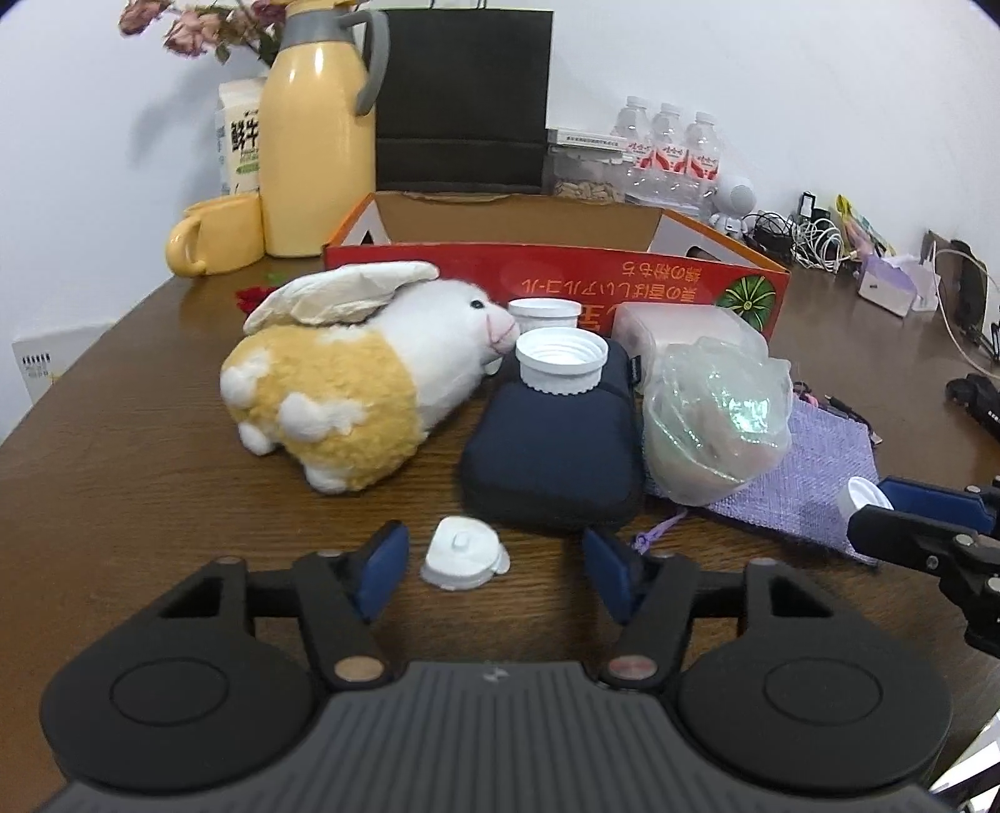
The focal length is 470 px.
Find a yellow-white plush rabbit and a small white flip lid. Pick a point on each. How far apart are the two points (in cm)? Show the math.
Yellow-white plush rabbit: at (349, 382), depth ≈ 15.9 cm
Small white flip lid: at (463, 553), depth ≈ 15.5 cm
Offset in the image plane ≈ 7.1 cm
Depth offset = 15.9 - 15.5 = 0.4 cm
Distance = √(offset in the image plane² + depth offset²) = √(7.1² + 0.4²) = 7.1 cm
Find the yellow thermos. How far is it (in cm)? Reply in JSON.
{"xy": [315, 137], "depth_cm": 39.2}
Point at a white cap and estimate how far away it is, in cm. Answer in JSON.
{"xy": [561, 360], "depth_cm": 19.6}
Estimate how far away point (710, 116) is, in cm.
59.6
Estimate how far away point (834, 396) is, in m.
0.28
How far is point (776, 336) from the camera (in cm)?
36.7
